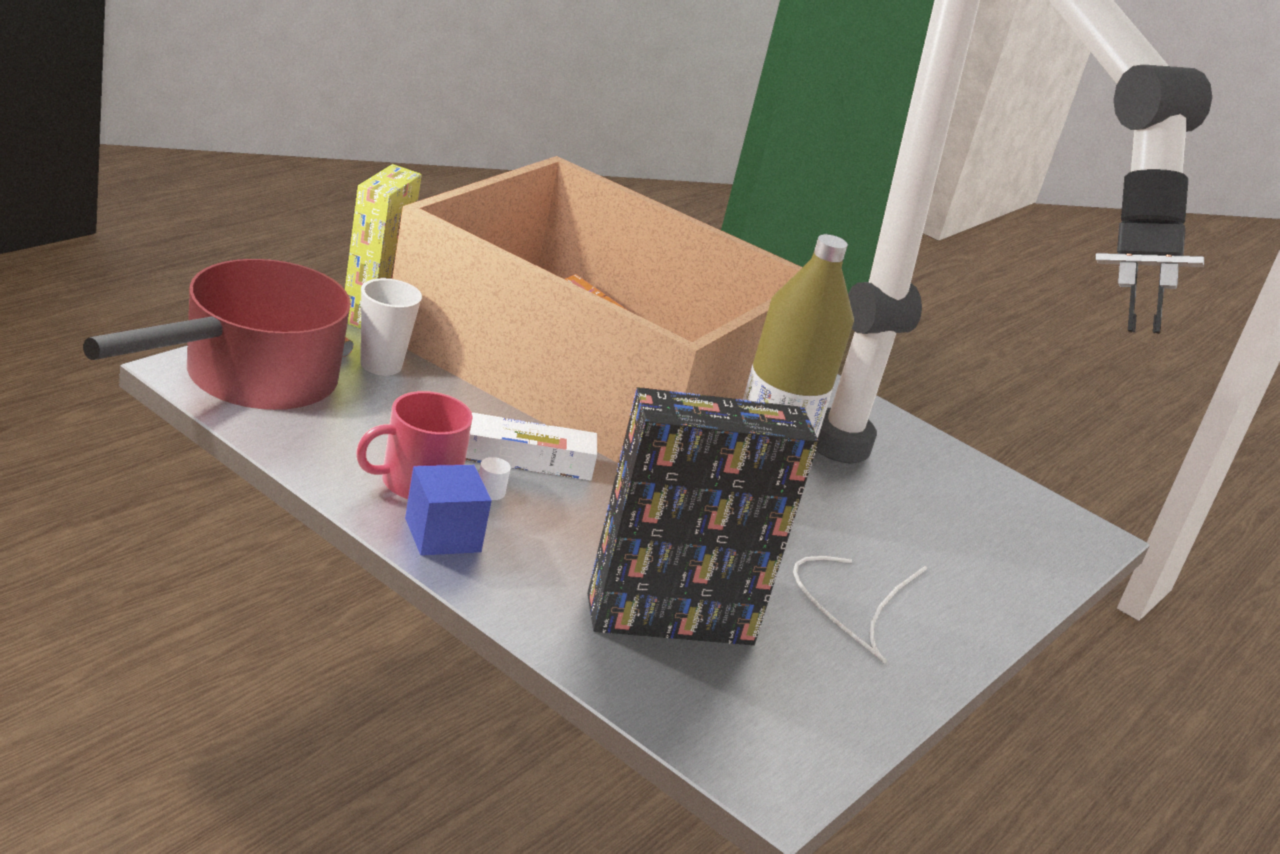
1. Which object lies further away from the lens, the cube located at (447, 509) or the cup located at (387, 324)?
cup
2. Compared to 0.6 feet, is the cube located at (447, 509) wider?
nope
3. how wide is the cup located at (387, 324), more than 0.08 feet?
yep
